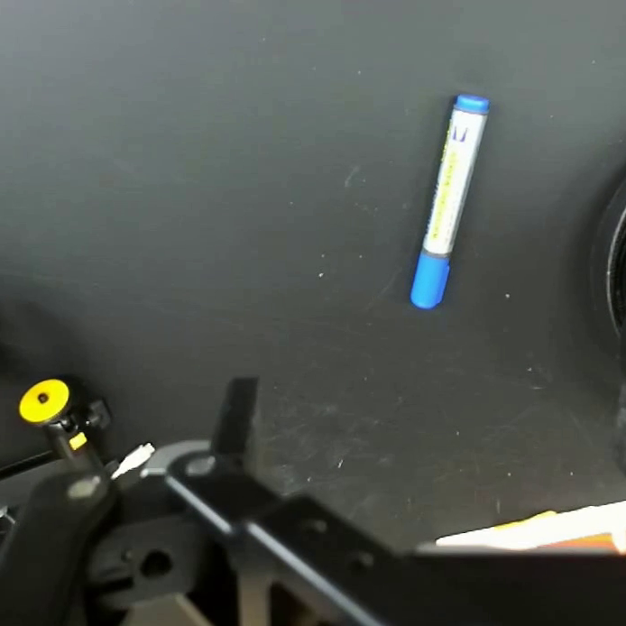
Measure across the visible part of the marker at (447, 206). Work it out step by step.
True span ≈ 13.4 cm
Edge pixels: (424, 308), (473, 96)
Apparent span = sqrt((473 - 424)^2 + (308 - 96)^2) = 218 px
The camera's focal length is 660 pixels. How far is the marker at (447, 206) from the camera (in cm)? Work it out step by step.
Depth = focal length * true span / apparent span = 660 * 13.4 / 218 = 40.6 cm
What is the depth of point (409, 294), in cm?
43.7
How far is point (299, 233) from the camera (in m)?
0.422
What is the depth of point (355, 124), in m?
0.386
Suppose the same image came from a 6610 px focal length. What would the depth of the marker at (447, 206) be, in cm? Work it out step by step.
Depth = focal length * true span / apparent span = 6610 * 13.4 / 218 = 406.3 cm
